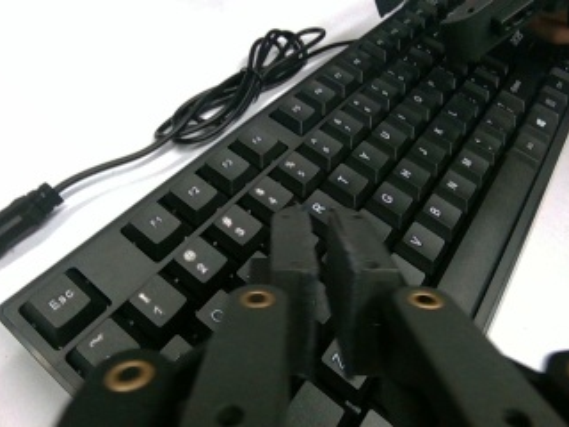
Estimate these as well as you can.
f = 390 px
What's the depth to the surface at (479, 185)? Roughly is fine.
Maybe 17 cm.
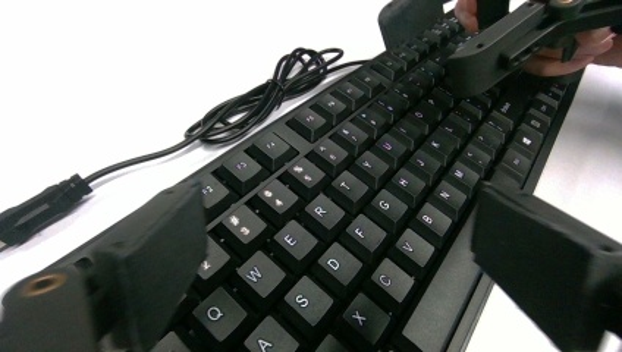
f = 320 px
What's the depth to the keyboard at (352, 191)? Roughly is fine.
Maybe 15 cm.
